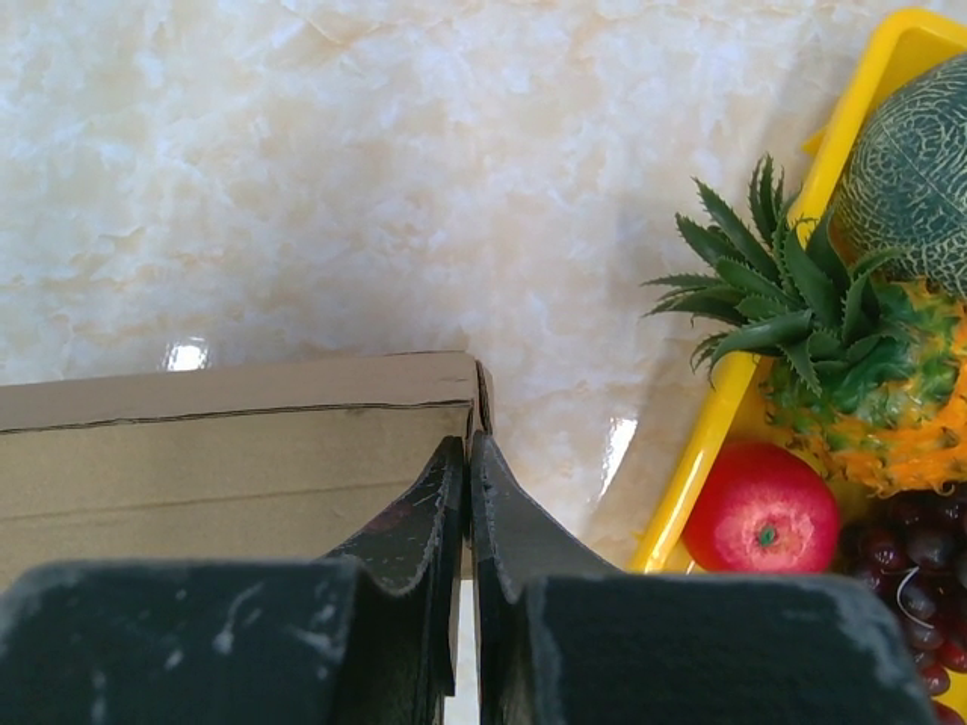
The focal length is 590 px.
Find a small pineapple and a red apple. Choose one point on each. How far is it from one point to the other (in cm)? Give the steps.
Small pineapple: at (865, 385), depth ≈ 25.0 cm
Red apple: at (763, 514), depth ≈ 27.9 cm
Gap across the image ≈ 6.9 cm
Depth gap = 27.9 − 25.0 = 2.9 cm
Distance = √(gap across the image² + depth gap²) = √(6.9² + 2.9²) = 7.5 cm
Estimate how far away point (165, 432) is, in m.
0.164
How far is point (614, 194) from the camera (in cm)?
35.9
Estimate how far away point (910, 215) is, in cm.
26.7
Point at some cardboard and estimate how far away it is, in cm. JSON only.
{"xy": [274, 459], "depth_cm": 16.3}
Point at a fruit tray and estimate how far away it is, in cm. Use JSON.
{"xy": [917, 38], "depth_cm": 29.9}
